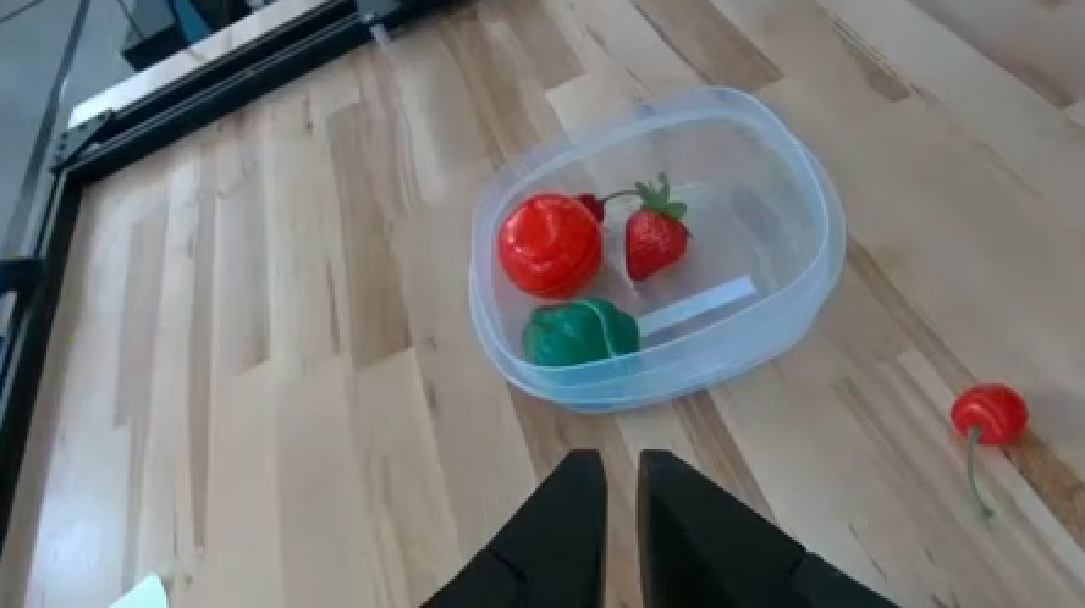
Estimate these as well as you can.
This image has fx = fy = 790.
Width of the red tomato at pixel 551,240 please. Answer: ~5.2 cm
Figure out the length of the green pepper at pixel 580,333. Answer: ~5.2 cm
I'd like the distance from the camera to the red tomato at pixel 551,240. Answer: ~39.6 cm
Determine the distance from the red tomato at pixel 551,240 to the small strawberry at pixel 656,228. Answer: ~5.3 cm
